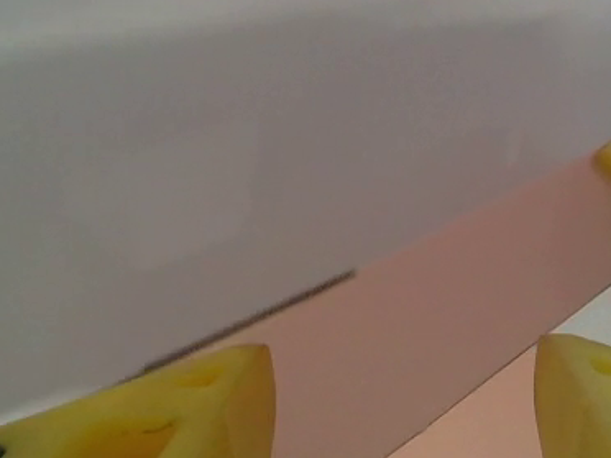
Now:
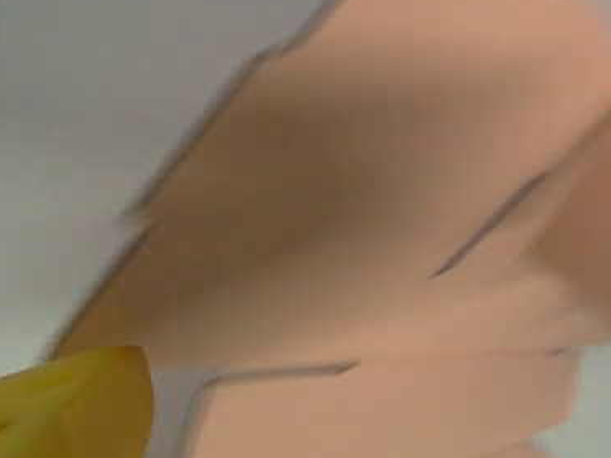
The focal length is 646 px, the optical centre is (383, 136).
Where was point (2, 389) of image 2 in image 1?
on the gripper
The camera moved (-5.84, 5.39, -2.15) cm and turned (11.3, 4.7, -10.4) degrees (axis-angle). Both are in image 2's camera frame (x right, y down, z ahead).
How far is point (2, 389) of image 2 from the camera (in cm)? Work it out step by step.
In image 1: it moves with the camera, so can't triangulate
Estimated depth ≈ 7.5 cm
